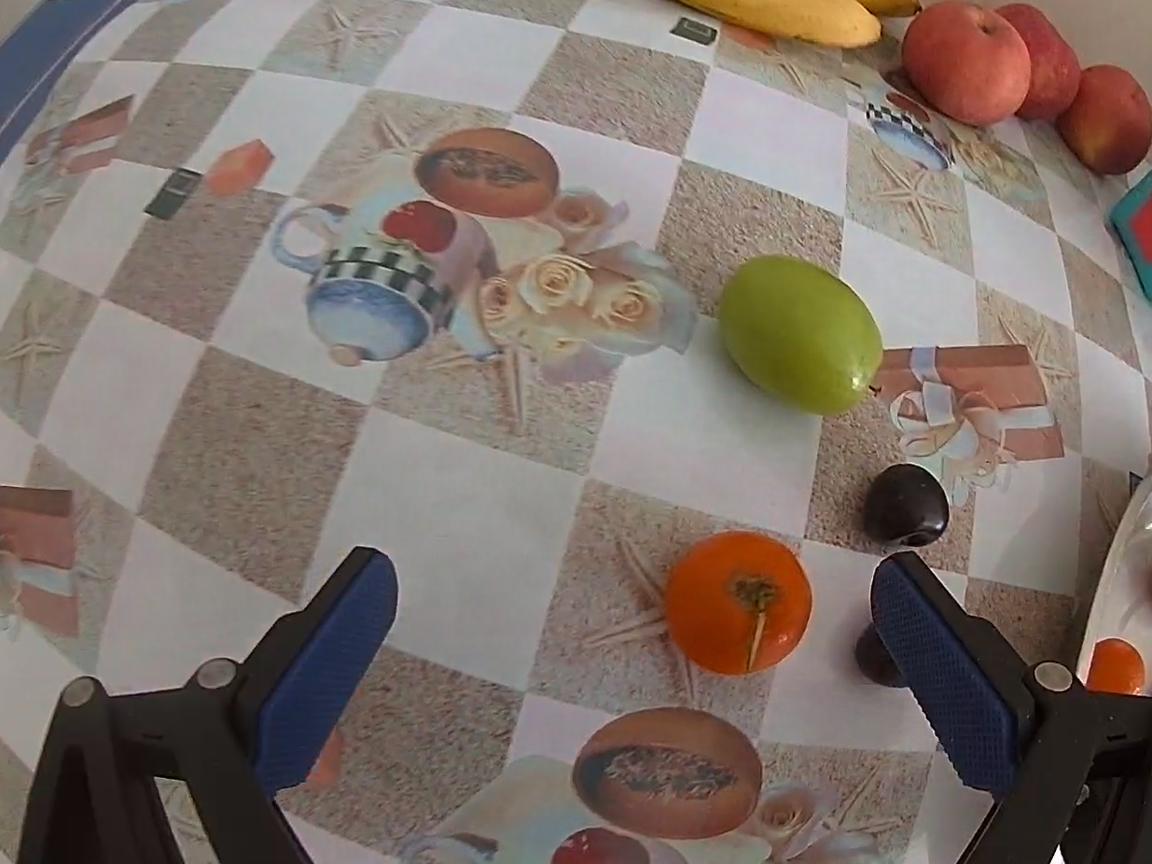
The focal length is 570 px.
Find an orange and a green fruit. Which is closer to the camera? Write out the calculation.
Orange: pixel (739, 602), depth: about 12.0 cm
Green fruit: pixel (799, 334), depth: about 14.7 cm
Comparison: 12.0 < 14.7
Closer: orange
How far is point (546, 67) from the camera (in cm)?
21.1
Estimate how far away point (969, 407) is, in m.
0.185
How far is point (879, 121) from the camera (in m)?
0.233
